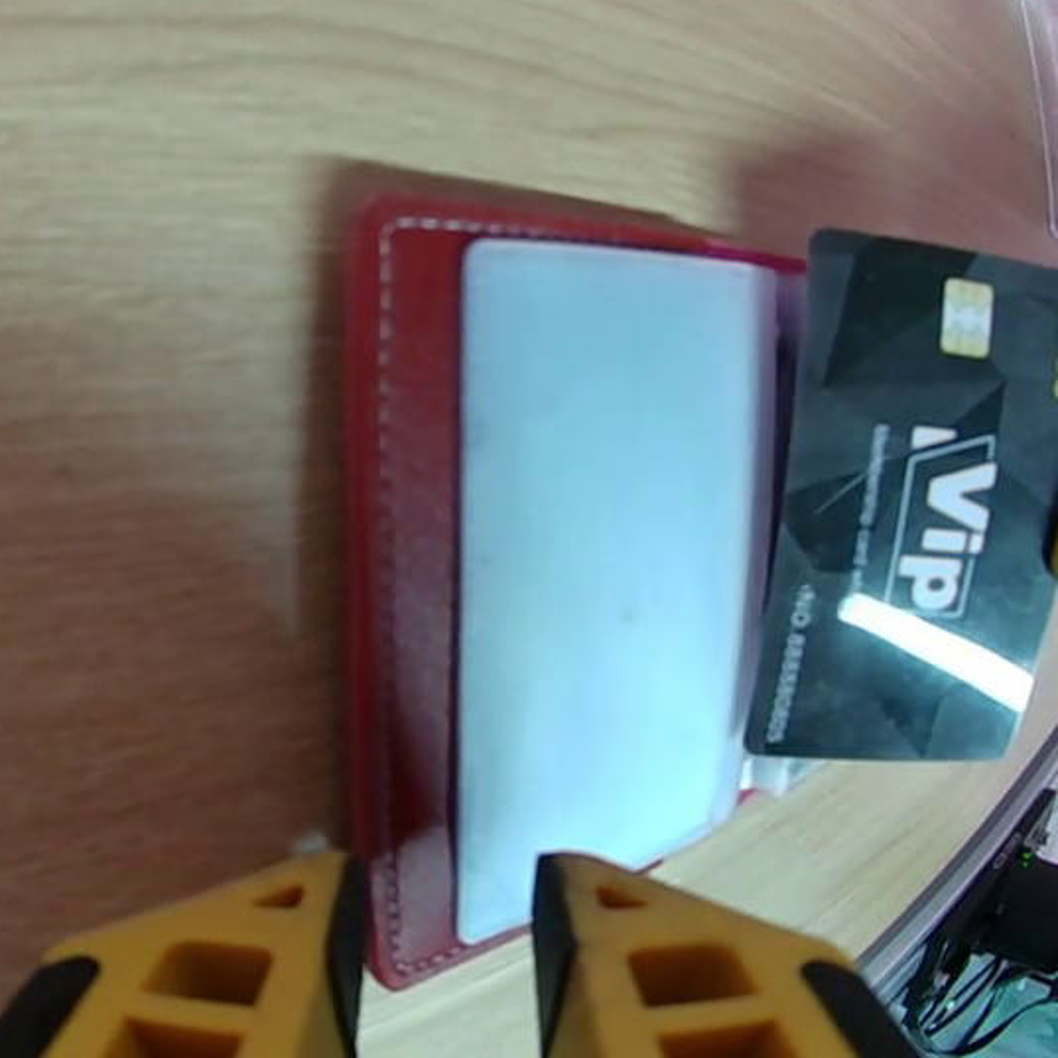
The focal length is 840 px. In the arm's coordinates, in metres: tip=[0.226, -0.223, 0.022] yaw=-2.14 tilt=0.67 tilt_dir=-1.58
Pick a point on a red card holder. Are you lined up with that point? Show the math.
Red card holder: at (408, 249)
Spot straight below the gripper: (416, 850)
Error right in the image ≈ -0.002 m
Error up in the image ≈ 0.072 m
Image right, in the arm's axes = (cos(yaw), sin(yaw)) = (cos(-2.14), sin(-2.14)) = (-0.539, -0.842)
Image up, in the arm's axes = (-sin(yaw), cos(yaw)) = (0.842, -0.539)
Move = error right · image right + error up · image up = -0.002 · (-0.539, -0.842) + 0.072 · (0.842, -0.539) = (0.062, -0.037) m
Goal = tip + move = (0.226, -0.223) + (0.062, -0.037) = (0.288, -0.260) m
Length of the move = √(0.062² + (-0.037)²) = 0.072 m
Lined up (within 0.02 m)? 0.072 ≥ 0.02, so no
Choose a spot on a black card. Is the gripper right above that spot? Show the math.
Black card: at (944, 361)
Spot straight below the gripper: (416, 850)
Error right in the image ≈ 0.076 m
Error up in the image ≈ 0.063 m
Image right, in the arm's axes = (cos(yaw), sin(yaw)) = (cos(-2.14), sin(-2.14)) = (-0.539, -0.842)
Image up, in the arm's axes = (-sin(yaw), cos(yaw)) = (0.842, -0.539)
Move = error right · image right + error up · image up = 0.076 · (-0.539, -0.842) + 0.063 · (0.842, -0.539) = (0.012, -0.098) m
Goal = tip + move = (0.226, -0.223) + (0.012, -0.098) = (0.238, -0.321) m
Length of the move = √(0.012² + (-0.098)²) = 0.099 m
Lined up (within 0.02 m)? 0.099 ≥ 0.02, so no
